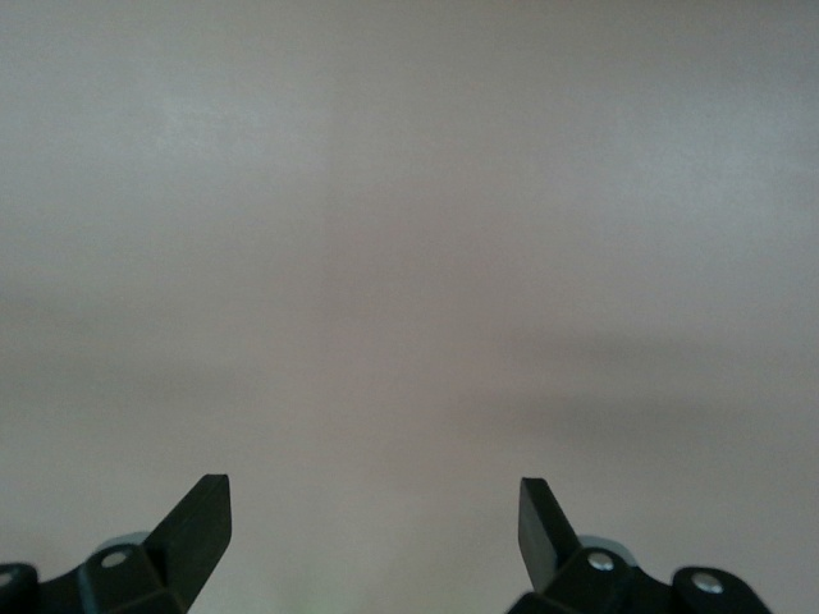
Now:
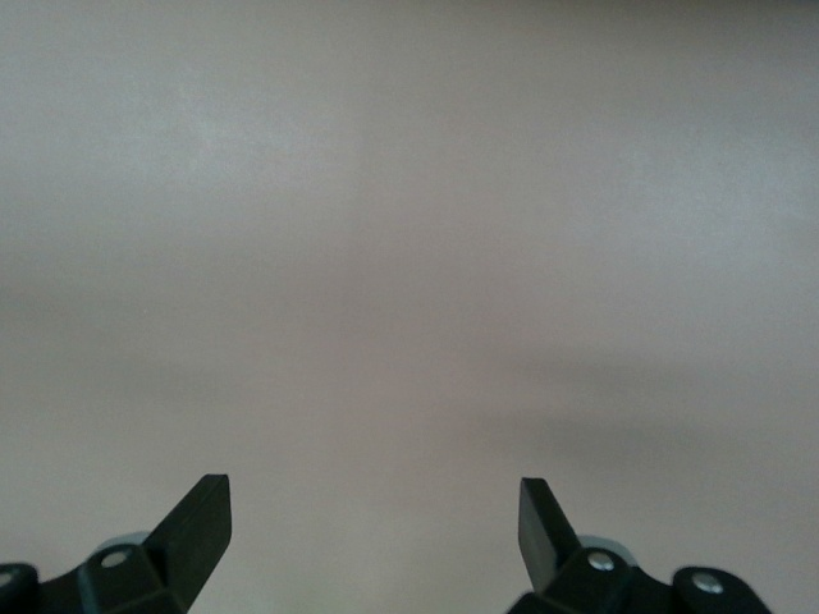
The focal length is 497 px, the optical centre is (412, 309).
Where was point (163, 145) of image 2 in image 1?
[127, 124]
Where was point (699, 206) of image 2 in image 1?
[688, 161]
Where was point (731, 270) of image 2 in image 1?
[724, 227]
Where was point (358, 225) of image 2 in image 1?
[333, 198]
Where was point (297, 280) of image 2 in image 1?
[274, 259]
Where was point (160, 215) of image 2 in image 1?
[129, 198]
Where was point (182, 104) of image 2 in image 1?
[143, 80]
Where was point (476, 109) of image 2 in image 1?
[449, 70]
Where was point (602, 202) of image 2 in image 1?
[585, 162]
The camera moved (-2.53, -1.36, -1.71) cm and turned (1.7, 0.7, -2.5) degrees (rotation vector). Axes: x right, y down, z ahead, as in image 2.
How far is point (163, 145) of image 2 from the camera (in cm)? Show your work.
In image 1: (127, 124)
Lens distortion: small
With the camera's turn undone = (127, 124) rotated by (-1.7, -0.7, 2.5) degrees = (130, 127)
Parallax in x = 130 - 163 = -33 px
Pixels from centre = 130 - 412 = -282 px
Depth = (focal length * move right - pixels from centre * move ahead) / parallax = (497 * (-2.53) - (-282) * (-1.71)) / (-33) = (-1257.41 - 482.22) / (-33) = -1739.63 / (-33) = 52.7 cm
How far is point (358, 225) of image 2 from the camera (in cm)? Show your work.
In image 1: (333, 198)
Lens distortion: small
With the camera's turn undone = (333, 198) rotated by (-1.7, -0.7, 2.5) degrees = (332, 210)
Parallax in x = 332 - 358 = -26 px
Pixels from centre = 332 - 412 = -80 px
Depth = (focal length * move right - pixels from centre * move ahead) / parallax = (497 * (-2.53) - (-80) * (-1.71)) / (-26) = (-1257.41 - 136.8) / (-26) = -1394.21 / (-26) = 53.6 cm
